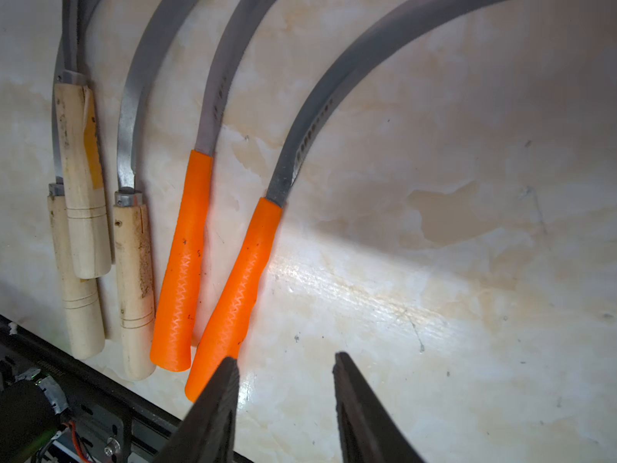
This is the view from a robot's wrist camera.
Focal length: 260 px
Please compute the straight-line distance between the yellowish sticker at <91, 161> and the spot at <423, 146>. I need it in centimetres.
approximately 21.3 centimetres
which is nearer, the yellowish sticker at <91, 161> or the spot at <6, 424>
the yellowish sticker at <91, 161>
At what distance from the camera does the spot at <423, 146> appear? I need it in centimetres.
approximately 13.4 centimetres
At what distance from the camera does the spot at <35, 183> appear? I need it in centimetres.
approximately 20.4 centimetres
